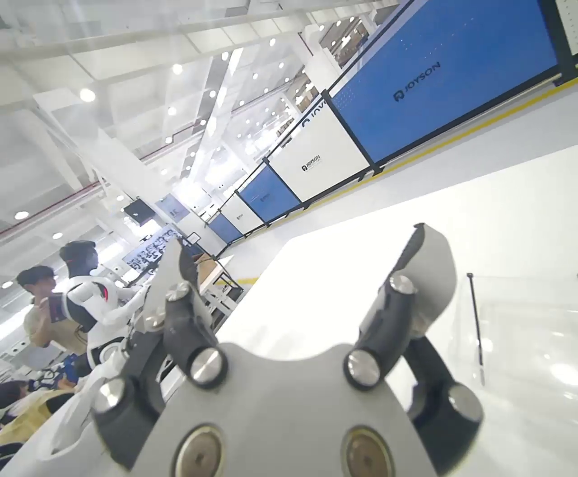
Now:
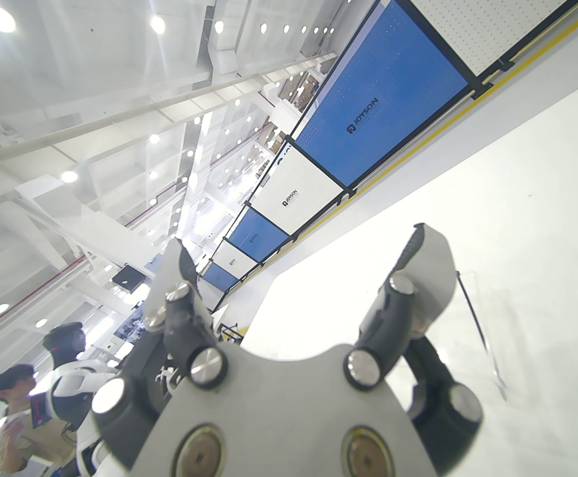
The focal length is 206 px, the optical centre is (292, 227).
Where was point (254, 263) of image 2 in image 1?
[261, 222]
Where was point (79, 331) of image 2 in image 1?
[92, 250]
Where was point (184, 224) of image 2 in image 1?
[197, 170]
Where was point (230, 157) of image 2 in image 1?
[253, 107]
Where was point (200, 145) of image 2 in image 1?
[224, 86]
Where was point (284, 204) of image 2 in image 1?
[303, 168]
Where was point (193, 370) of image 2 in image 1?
on the gripper
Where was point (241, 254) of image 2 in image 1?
[249, 210]
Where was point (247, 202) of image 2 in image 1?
[266, 159]
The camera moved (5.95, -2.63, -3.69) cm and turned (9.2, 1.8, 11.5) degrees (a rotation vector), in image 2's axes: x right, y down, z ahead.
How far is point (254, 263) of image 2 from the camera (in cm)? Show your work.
Same point in image 1: (261, 222)
Lens distortion: small
Without the rotation = (261, 222) rotated by (-9.2, -1.8, -11.5) degrees = (257, 262)
Disparity in x = 257 - 254 = 3 px, too small to triangulate
Depth ≈ 433.2 cm
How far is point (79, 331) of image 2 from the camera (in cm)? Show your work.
Same point in image 1: (92, 250)
Lens distortion: too large to triangulate
Depth ≈ 145.2 cm
